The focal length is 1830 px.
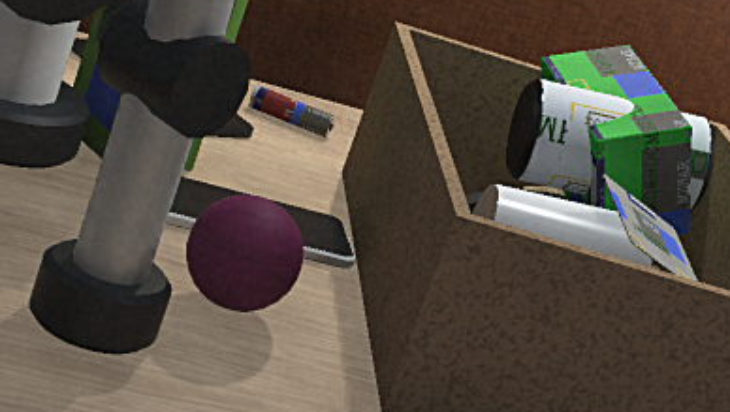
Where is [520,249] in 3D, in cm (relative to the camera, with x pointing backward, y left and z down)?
(-96.3, -8.2, 2.3)

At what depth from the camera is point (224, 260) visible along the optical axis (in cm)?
101.5

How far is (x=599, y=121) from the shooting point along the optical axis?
1148 mm

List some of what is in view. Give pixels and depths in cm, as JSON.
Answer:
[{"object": "battery", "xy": [292, 111], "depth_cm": 140.1}, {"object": "card", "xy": [650, 232], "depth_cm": 109.0}]

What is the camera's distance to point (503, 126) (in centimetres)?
133.2

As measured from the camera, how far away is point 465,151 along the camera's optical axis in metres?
1.337

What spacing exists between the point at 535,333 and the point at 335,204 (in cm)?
32.4

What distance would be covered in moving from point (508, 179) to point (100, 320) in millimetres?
482

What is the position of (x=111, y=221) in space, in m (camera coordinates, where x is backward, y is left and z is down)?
(-0.934, 0.128, 0.008)

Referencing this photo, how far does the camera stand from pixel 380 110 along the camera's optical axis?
1.261 m

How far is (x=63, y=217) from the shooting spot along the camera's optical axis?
109.5cm

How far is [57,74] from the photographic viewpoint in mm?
1157

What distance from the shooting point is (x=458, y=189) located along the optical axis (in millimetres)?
996
